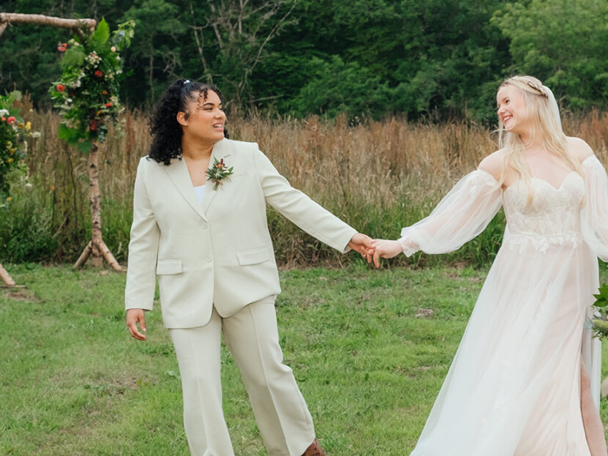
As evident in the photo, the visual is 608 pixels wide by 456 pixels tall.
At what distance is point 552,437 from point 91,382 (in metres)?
3.56

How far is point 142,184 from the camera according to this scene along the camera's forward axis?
15.7ft

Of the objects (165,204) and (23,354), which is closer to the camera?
(165,204)

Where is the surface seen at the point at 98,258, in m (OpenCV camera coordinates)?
(-2.24, 0.33, 11.03)

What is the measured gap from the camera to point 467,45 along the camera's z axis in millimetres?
32833

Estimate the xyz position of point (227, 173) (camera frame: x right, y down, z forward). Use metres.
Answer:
(-0.36, -0.26, 4.72)

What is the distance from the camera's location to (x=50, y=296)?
9655 millimetres

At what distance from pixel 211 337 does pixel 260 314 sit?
0.83 ft

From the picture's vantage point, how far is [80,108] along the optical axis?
35.0ft

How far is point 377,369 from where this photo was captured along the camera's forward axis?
7.07 m

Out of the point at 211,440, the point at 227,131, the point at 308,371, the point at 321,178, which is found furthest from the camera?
the point at 227,131

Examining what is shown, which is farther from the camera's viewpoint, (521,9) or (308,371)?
(521,9)

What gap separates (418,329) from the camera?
26.8 feet

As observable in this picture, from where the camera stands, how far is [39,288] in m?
9.96

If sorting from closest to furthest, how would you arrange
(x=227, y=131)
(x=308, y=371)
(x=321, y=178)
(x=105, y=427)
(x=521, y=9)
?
(x=105, y=427), (x=308, y=371), (x=321, y=178), (x=227, y=131), (x=521, y=9)

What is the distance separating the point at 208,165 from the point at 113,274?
19.9 feet

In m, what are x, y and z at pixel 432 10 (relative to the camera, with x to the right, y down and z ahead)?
(4.41, -7.50, 33.75)

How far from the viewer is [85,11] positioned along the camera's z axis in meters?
34.9

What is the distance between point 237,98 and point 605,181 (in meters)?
27.6

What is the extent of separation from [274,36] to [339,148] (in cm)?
2444

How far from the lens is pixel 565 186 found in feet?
14.6

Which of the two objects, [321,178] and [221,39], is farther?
[221,39]

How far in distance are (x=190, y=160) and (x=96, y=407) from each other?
7.20ft
